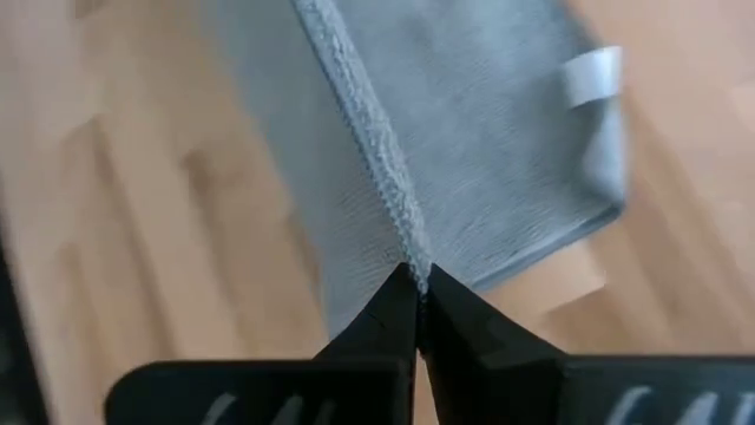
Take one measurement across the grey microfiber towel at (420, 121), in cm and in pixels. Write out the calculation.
Actual size ≈ 18.5 cm
Edge pixels: (277, 165), (618, 61)
Size in the image = √((618 - 277)² + (165 - 61)²) = 357 px
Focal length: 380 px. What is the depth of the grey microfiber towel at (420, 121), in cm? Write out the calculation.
Depth = focal length · actual size / size in the image = 380 · 18.5 / 357 = 19.7 cm
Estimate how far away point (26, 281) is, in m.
0.247
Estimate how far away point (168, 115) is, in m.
0.239
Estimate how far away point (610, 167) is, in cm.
18.0
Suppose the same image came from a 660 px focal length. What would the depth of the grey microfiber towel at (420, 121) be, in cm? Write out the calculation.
Depth = focal length · actual size / size in the image = 660 · 18.5 / 357 = 34.2 cm
